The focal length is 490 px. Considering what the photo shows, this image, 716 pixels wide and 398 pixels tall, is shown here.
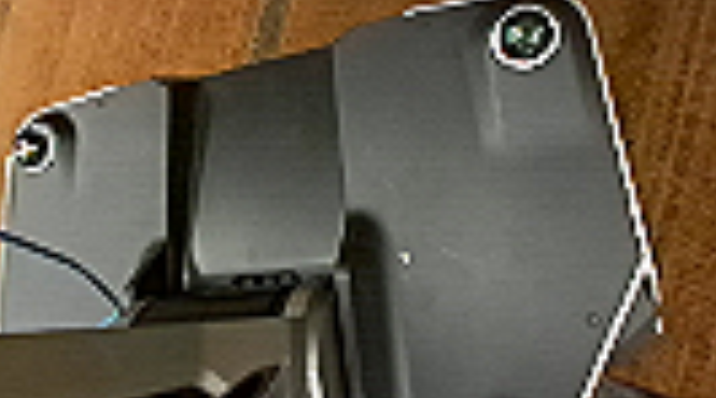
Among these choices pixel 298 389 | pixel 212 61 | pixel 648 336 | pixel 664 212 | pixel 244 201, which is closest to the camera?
pixel 298 389

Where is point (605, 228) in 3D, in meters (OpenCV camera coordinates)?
(0.187, 0.022, 0.365)

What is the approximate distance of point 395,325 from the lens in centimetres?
39.5

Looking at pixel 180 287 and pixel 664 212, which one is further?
pixel 664 212

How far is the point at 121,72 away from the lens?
85.4 cm

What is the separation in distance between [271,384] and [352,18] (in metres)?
0.682

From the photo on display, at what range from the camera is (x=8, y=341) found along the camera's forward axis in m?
0.196

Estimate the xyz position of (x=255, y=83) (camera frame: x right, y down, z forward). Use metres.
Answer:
(-0.111, -0.127, 0.527)

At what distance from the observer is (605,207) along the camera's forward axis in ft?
1.206

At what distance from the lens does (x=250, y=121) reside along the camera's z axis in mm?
519

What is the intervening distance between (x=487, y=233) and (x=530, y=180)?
0.055 meters

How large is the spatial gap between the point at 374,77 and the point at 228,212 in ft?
0.669

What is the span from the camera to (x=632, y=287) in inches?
13.88

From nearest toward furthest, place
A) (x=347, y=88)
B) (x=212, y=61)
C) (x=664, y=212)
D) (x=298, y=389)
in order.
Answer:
(x=298, y=389)
(x=347, y=88)
(x=664, y=212)
(x=212, y=61)

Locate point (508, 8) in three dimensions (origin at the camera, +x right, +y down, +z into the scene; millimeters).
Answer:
(128, -163, 404)

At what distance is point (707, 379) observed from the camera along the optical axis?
600 millimetres

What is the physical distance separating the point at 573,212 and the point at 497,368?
0.133m

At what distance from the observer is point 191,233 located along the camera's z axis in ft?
1.676

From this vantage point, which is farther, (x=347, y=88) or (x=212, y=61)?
(x=212, y=61)

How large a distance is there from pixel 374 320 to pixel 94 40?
0.792 meters

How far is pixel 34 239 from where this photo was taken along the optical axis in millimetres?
543

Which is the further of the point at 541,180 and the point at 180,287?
the point at 180,287

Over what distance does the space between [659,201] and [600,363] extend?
353mm
